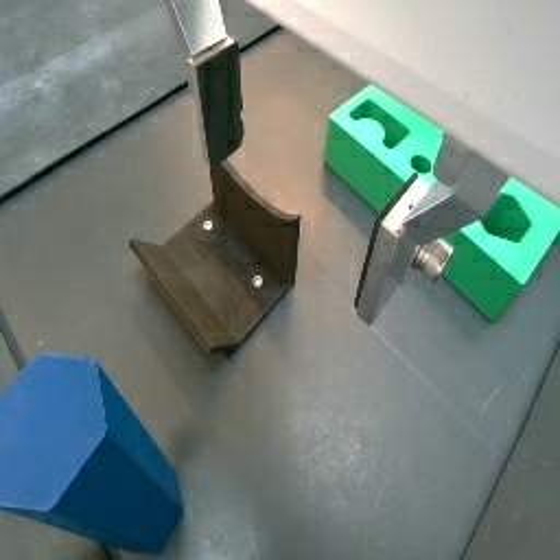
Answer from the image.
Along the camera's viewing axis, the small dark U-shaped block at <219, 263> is 34.5 cm out.
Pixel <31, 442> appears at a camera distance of 12.9 cm.
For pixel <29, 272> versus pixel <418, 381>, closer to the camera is pixel <418, 381>.
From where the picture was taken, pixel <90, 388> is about 14.0 cm away.
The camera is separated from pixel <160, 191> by 39.8 cm.
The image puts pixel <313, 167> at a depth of 41.9 cm.
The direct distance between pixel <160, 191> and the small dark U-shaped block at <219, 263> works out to 11.4 cm.
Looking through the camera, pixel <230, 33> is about 51.9 cm away.
